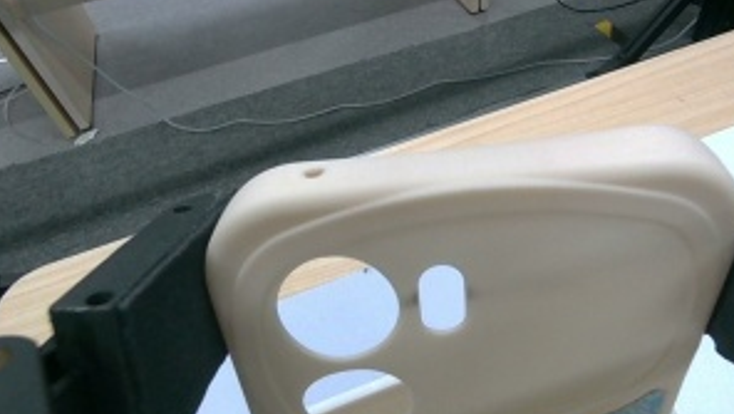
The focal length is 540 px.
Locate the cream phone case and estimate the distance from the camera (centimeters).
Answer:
(482, 291), 7.8 centimeters

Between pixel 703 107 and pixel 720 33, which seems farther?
pixel 720 33

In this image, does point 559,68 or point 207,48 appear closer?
point 559,68

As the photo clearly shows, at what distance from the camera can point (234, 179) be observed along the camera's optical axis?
4.438 feet

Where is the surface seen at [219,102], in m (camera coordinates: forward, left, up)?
(1.553, 0.411, 0.295)

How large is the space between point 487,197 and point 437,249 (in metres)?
0.010

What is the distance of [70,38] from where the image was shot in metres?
1.649

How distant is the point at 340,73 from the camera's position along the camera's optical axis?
1549mm

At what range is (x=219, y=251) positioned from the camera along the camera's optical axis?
0.077 m

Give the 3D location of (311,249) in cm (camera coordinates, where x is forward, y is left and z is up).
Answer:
(7.5, 0.7, -0.6)

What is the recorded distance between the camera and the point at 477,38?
1.551 metres

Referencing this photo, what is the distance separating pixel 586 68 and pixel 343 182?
150.2cm

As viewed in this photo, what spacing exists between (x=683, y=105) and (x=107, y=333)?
0.380 metres

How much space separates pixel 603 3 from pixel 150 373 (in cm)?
180.0

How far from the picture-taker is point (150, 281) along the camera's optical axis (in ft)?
0.226

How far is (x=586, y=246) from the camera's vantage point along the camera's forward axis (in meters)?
0.074

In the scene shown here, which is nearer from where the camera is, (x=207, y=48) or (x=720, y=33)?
(x=720, y=33)

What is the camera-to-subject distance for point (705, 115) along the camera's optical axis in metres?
0.334
